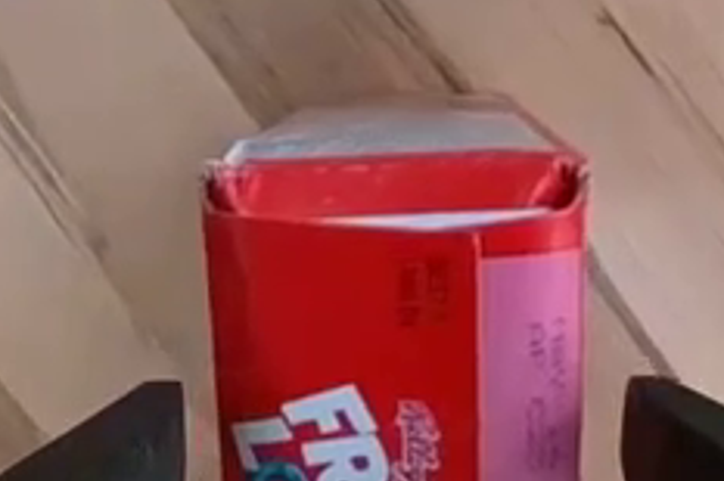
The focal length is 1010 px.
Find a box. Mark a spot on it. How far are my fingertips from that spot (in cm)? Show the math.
Where the fingertips would meet: pixel (417, 418), depth ~ 10.9 cm
Box: pixel (396, 212), depth ~ 10.1 cm
Ahead = object depth - fingertip depth = 10.1 - 10.9 = -0.8 cm
Right of the fingertips ~ -0.3 cm
Down from the fingertips ~ -2.2 cm
Distance = sqrt(ahead**2 + right**2 + down**2) = sqrt((-0.8)**2 + (-0.3)**2 + (-2.2)**2) = 2.4 cm
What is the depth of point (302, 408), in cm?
10.7
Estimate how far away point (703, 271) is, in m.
0.225
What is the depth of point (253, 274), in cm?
10.5
